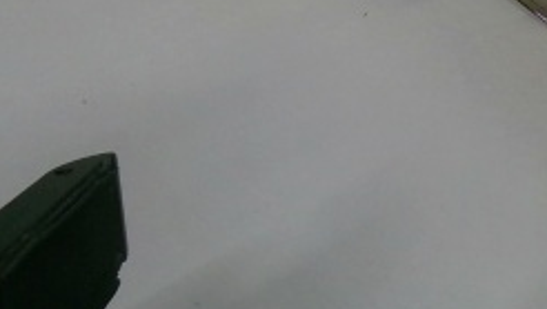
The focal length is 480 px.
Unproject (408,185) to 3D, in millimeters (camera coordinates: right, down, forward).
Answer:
(46, 11, 164)

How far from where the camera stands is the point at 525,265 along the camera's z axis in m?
0.151

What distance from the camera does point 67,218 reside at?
0.243 feet

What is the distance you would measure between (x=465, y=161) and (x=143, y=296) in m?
0.120

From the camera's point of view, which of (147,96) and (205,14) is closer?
(147,96)

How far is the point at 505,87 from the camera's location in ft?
0.670

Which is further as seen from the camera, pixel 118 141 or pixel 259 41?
pixel 259 41

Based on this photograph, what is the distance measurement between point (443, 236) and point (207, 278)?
75mm

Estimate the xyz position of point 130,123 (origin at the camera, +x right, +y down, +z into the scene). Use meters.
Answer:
(-0.048, -0.011, 0.165)

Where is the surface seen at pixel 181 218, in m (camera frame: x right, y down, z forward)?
(-0.027, 0.019, 0.145)

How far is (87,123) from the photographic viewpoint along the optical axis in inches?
6.38

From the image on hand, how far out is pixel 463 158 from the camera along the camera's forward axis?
17.5 cm

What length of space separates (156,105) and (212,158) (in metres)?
0.030

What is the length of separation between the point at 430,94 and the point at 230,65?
0.082 m

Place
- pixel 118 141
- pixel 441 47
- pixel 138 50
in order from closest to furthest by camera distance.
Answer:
pixel 118 141
pixel 138 50
pixel 441 47

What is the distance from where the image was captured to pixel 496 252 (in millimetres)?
152

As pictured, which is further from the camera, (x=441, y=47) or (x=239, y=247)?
(x=441, y=47)

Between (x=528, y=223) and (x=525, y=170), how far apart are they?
24 millimetres

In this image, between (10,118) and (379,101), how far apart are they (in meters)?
0.131

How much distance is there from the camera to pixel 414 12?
0.756 ft

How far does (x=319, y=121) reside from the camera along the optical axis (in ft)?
0.580

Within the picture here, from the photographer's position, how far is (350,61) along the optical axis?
201mm

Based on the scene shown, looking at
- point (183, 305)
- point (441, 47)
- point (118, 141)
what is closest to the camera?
point (183, 305)
